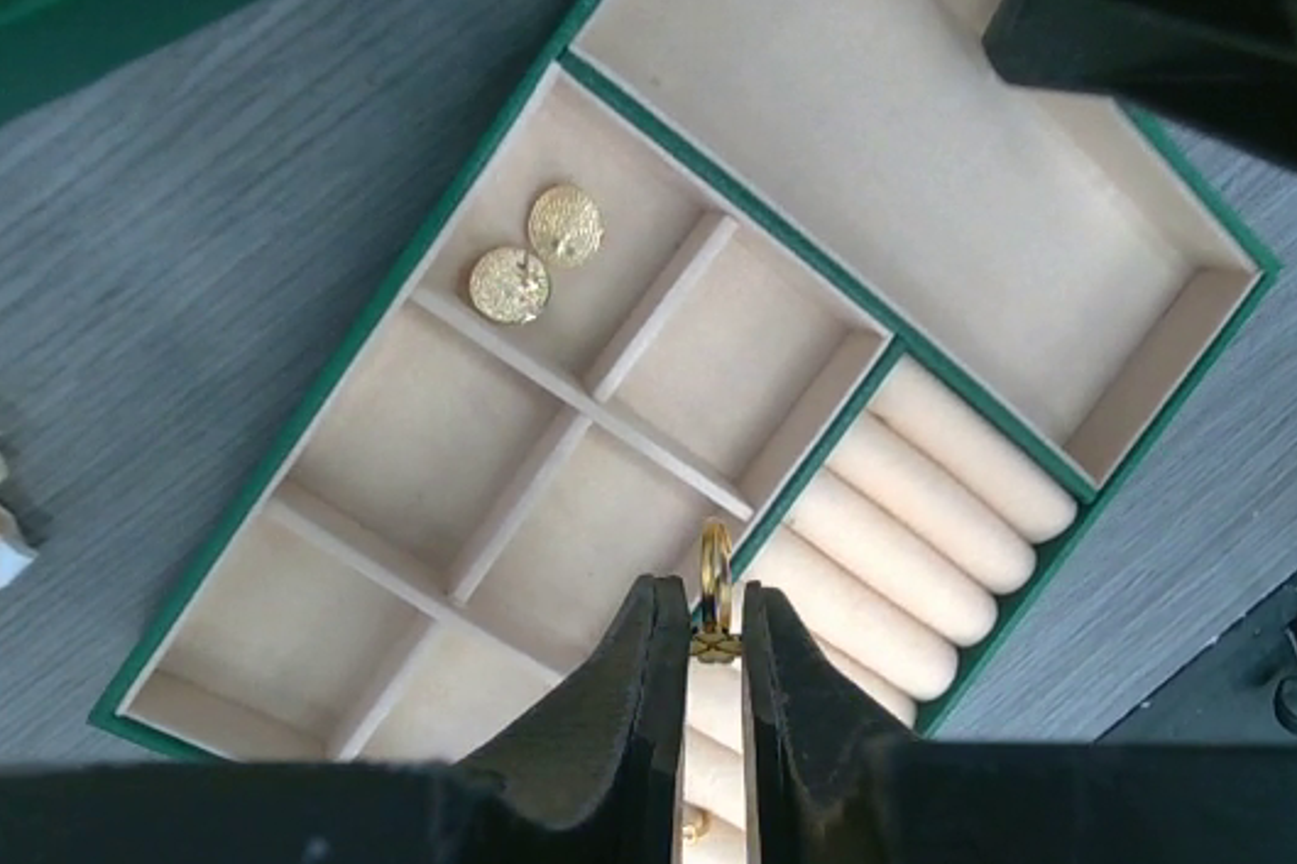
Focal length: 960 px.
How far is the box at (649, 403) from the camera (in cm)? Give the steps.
Real size: about 15.7 cm
Edges: (417, 239), (995, 648)
Size in the image = sqrt((995 - 417)^2 + (648 - 239)^2) = 708 px
Distance from the camera = focal length * real size / size in the image = 960 * 15.7 / 708 = 21.3 cm
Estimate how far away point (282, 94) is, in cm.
18.0
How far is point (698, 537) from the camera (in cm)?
21.4
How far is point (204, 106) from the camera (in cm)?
17.6
